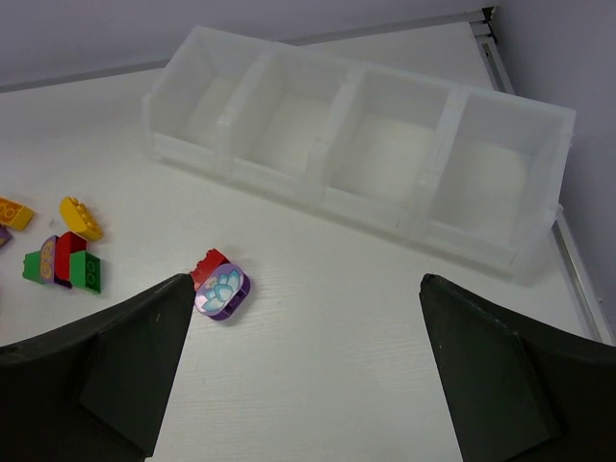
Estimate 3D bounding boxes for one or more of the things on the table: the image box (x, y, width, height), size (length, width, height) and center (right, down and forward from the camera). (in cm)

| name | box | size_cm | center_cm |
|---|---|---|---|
| green toy block | [69, 250, 32, 44] | [4.5, 2.1, 3.0] | [-26.5, 5.1, 45.0] |
| red toy block | [54, 231, 33, 50] | [6.0, 2.1, 3.1] | [-29.0, 3.6, 45.9] |
| white plastic bin | [144, 28, 431, 245] | [47.4, 18.3, 7.9] | [3.4, -10.9, 46.0] |
| yellow toy block | [60, 196, 43, 45] | [6.0, 2.8, 3.2] | [-28.8, -1.2, 47.9] |

